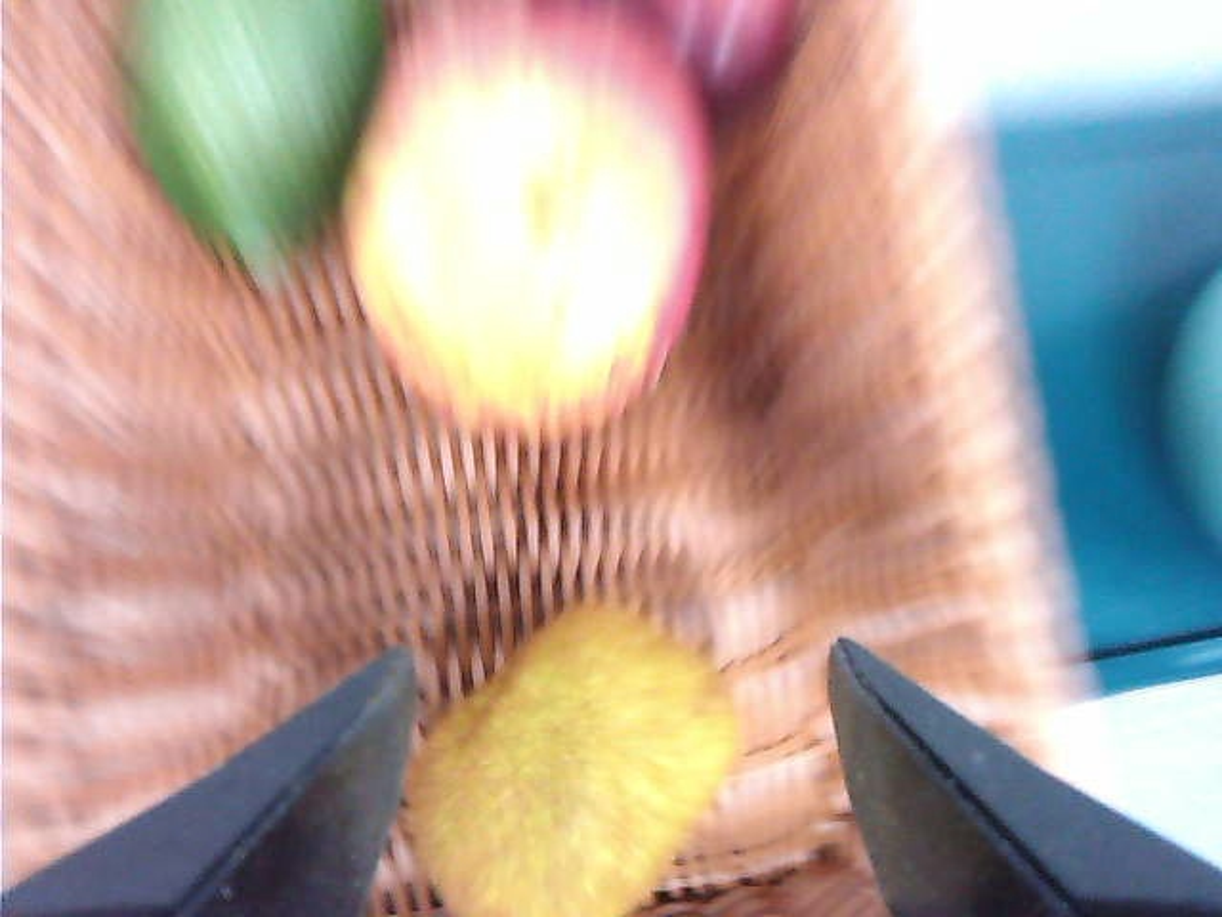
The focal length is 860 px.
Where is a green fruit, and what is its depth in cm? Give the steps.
Location: (251, 106)
Edges: (138, 138), (356, 138)
Apparent size = 356 - 138 = 218 px
True size ~ 4.6 cm
Depth = focal length * true size / apparent size = 860 * 4.6 / 218 = 18.1 cm
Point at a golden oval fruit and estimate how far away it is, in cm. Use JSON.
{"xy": [575, 767], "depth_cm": 16.1}
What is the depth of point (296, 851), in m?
0.088
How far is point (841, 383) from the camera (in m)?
0.206
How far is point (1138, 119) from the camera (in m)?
0.264
